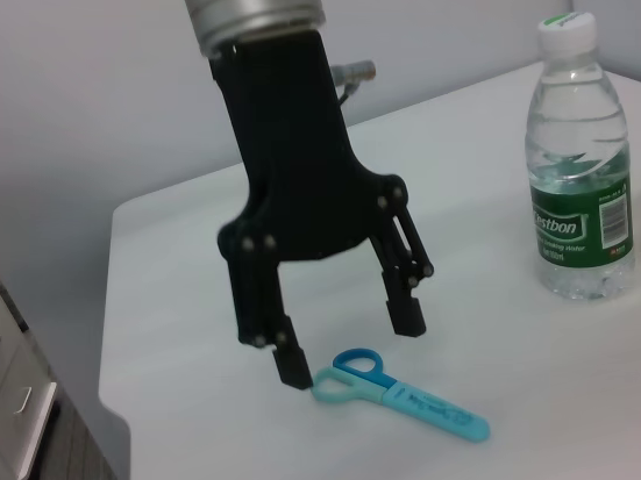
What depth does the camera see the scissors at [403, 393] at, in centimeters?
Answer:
Roughly 42.0cm.
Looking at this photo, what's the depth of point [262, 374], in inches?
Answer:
Roughly 19.1in.
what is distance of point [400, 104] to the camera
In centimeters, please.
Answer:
Roughly 91.8cm.
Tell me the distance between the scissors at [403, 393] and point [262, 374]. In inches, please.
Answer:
Roughly 4.4in.
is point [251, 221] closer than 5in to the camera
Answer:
No.
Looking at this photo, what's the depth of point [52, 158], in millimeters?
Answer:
Roughly 827mm.
